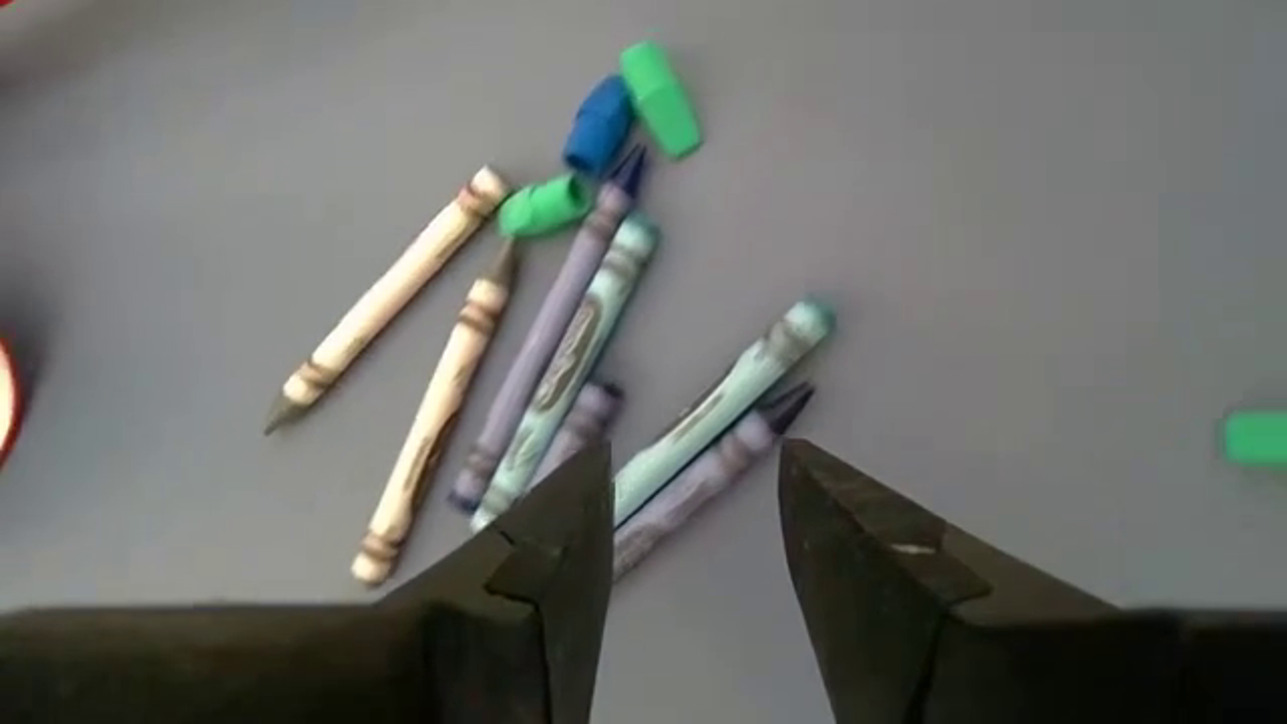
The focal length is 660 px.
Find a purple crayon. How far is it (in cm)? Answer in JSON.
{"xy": [618, 190], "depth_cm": 14.3}
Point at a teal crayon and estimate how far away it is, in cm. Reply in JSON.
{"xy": [807, 322], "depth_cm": 12.9}
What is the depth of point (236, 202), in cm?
18.3
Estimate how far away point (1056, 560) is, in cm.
12.0
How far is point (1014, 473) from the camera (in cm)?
12.3
